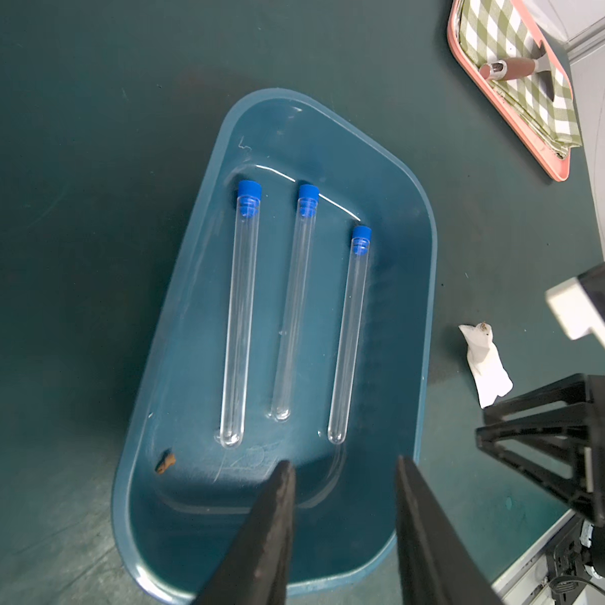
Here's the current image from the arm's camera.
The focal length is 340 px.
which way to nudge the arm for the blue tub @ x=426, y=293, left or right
right

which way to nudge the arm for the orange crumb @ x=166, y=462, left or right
left

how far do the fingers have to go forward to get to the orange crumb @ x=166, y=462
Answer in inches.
2.5 inches

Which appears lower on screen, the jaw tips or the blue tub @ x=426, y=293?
the jaw tips

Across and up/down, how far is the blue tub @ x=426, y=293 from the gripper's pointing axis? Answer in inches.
right 2.3 inches / down 0.8 inches

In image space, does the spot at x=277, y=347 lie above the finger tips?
yes

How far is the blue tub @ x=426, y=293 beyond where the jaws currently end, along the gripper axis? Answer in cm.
15.2 centimeters

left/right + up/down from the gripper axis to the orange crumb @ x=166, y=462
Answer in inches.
left 3.8 inches / down 2.9 inches

